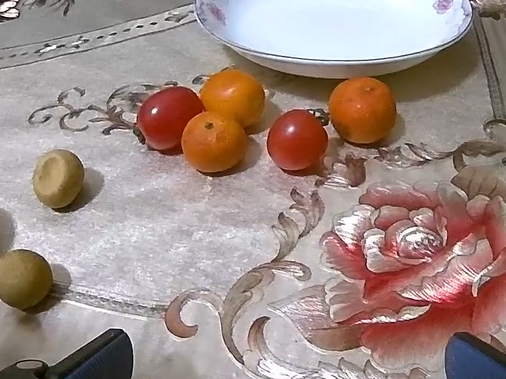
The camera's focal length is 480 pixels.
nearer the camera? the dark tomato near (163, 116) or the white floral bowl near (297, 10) dark tomato
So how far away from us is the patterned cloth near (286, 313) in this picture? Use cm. 18
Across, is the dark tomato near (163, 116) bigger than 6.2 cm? no
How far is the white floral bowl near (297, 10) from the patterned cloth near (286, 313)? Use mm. 239
